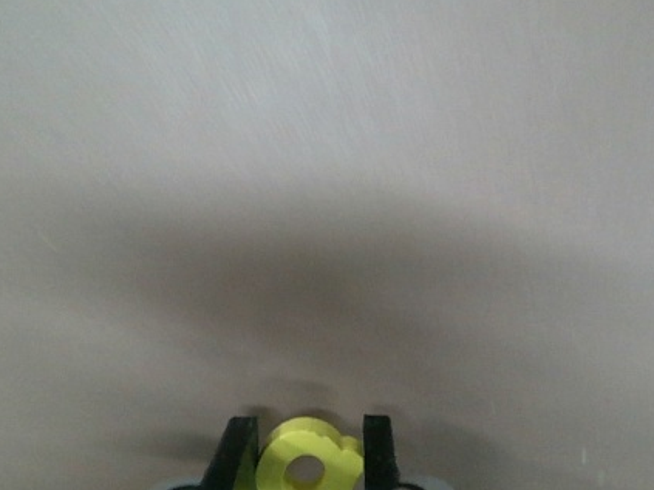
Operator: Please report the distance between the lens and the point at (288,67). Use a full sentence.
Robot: The estimated depth of the point at (288,67) from the camera is 15.7 centimeters.
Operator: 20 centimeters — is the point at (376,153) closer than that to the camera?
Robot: yes
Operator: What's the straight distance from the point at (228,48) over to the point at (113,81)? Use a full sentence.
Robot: The segment joining the point at (228,48) and the point at (113,81) has a length of 3.1 centimeters.
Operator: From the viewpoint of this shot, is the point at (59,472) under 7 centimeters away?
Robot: no
